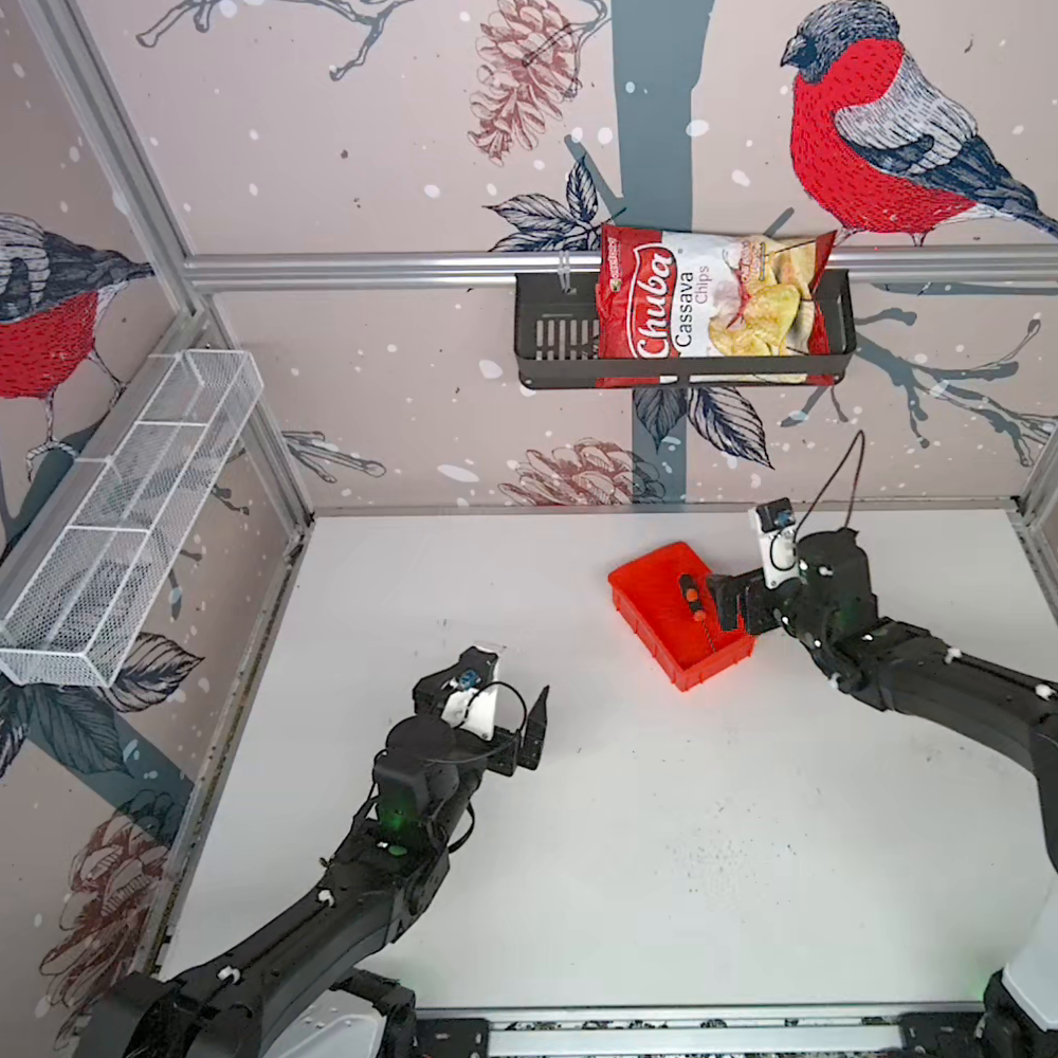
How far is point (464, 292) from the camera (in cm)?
100.3
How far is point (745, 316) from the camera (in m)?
0.89
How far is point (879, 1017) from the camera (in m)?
0.78
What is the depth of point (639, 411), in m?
1.15
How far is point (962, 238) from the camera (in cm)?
95.3
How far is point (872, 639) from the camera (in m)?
0.72
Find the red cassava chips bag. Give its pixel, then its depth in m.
(663, 293), 0.891 m
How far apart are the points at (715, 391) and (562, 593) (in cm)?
37.3
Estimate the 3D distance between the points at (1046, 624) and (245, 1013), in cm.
105.7
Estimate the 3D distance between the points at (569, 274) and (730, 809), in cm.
66.6
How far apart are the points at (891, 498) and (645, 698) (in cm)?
56.0
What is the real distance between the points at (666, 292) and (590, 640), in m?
0.48
